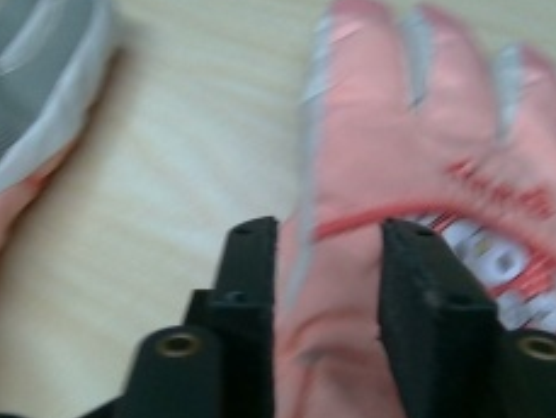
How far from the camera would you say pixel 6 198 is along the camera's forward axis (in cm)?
17.7

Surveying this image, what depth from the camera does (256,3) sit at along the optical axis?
0.23 meters

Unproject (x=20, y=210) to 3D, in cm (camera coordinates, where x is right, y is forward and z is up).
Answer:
(-9.7, 19.7, -0.1)

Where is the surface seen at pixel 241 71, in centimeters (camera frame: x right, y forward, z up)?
(-1.5, 21.6, 5.6)

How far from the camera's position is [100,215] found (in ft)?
0.63

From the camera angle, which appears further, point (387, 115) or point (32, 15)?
point (32, 15)

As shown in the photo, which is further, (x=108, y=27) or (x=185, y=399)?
(x=108, y=27)

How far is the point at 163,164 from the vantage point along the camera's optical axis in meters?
0.20

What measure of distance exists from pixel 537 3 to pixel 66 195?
201 mm

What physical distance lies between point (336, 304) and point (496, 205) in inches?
2.13

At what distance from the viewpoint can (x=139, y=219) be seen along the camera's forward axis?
190mm

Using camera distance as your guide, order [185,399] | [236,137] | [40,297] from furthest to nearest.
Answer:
[236,137]
[40,297]
[185,399]

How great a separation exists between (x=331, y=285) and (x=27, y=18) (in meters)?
0.17

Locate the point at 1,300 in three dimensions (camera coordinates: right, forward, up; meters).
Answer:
(-0.096, 0.181, -0.032)

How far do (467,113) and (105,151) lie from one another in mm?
132

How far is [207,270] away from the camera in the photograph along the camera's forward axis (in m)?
0.18

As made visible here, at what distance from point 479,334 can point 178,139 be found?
0.15 metres

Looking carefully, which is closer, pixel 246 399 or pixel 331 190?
pixel 246 399

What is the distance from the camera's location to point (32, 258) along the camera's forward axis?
187 millimetres

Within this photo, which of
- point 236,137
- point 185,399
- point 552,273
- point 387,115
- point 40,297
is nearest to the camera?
point 185,399

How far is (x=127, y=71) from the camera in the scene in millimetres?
222

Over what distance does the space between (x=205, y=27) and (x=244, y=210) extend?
0.09 metres

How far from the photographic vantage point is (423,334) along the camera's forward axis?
0.08m
